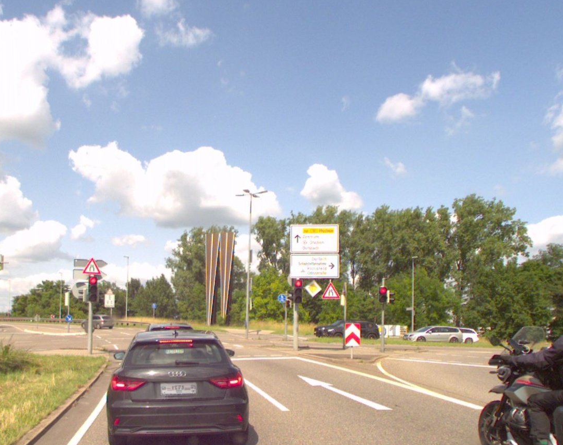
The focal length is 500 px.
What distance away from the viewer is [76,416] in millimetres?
7313

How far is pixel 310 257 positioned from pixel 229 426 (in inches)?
748

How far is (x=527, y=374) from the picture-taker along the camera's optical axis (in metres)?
5.24

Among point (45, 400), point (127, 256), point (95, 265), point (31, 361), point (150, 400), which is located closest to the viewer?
point (150, 400)

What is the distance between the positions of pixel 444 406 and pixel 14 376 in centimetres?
853

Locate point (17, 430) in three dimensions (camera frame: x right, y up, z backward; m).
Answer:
(-3.34, -2.57, -5.58)

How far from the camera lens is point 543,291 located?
83.2 metres

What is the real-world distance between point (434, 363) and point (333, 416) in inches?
482

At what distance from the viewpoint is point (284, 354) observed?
20.3m

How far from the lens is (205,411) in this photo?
5.34 m

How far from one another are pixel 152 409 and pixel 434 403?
5.93 metres

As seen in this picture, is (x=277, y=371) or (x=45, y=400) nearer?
(x=45, y=400)

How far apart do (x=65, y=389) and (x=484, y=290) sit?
83359 millimetres

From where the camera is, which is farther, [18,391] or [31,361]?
[31,361]

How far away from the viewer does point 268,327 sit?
56.1 meters

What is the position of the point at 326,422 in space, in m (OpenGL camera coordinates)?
(0.65, -2.87, -7.27)

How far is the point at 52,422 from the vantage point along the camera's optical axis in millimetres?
6660

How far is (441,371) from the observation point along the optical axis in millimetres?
15481

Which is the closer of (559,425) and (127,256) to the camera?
(559,425)

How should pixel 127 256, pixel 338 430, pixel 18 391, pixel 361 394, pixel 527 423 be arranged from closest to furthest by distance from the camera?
pixel 527 423 < pixel 338 430 < pixel 18 391 < pixel 361 394 < pixel 127 256

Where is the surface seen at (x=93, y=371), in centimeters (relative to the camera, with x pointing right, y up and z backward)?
(-523, -403, -1295)

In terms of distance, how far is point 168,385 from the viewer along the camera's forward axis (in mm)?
5473

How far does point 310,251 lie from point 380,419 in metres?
16.8
